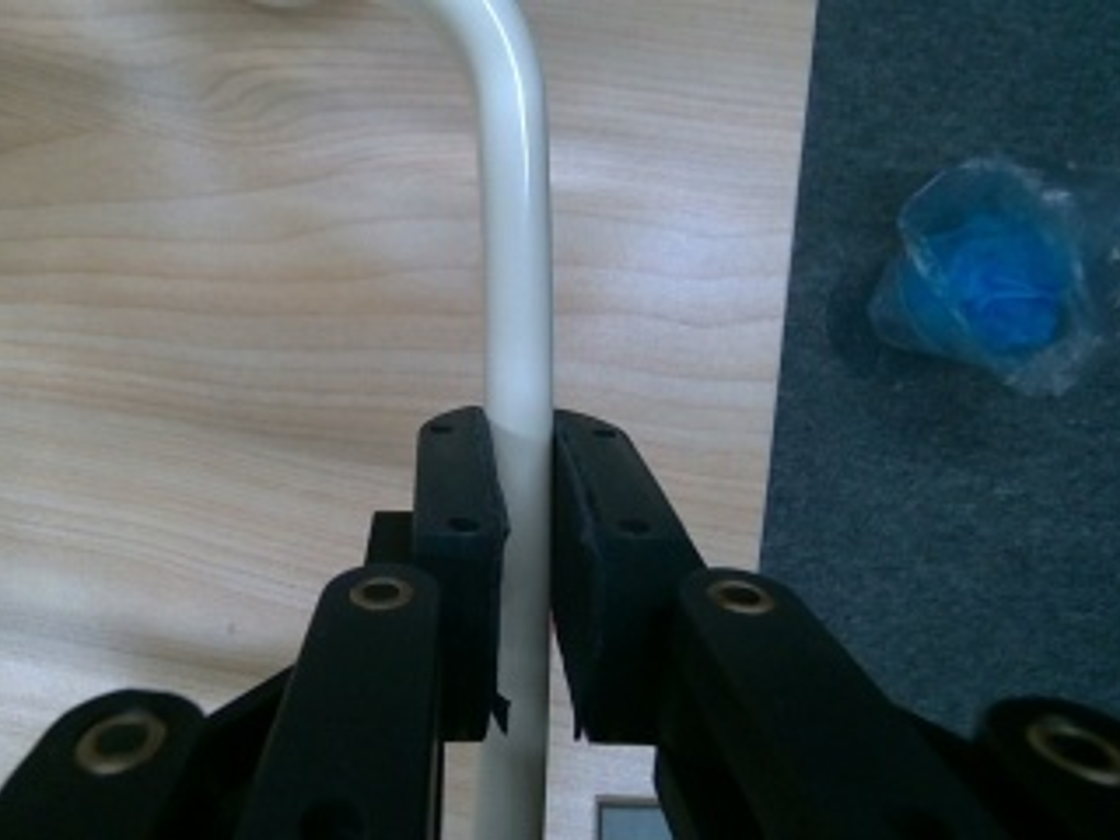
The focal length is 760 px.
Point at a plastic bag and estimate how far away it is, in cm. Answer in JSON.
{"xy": [1037, 246], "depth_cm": 67.7}
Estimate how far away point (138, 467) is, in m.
0.22
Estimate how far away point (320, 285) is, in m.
0.23
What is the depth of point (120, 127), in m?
0.23
